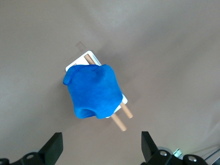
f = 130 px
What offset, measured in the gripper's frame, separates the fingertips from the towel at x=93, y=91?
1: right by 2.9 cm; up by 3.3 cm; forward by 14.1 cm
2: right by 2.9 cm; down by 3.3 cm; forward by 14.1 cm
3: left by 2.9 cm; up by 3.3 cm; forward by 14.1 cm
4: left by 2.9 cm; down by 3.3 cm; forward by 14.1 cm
3
